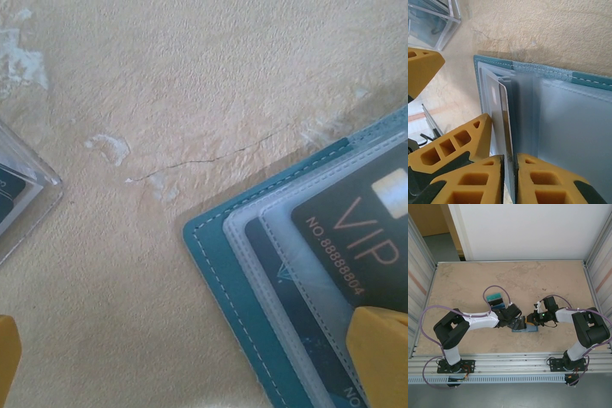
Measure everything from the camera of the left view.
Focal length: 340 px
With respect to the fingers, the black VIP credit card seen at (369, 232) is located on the right.
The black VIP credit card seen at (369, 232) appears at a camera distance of 3.5 inches.
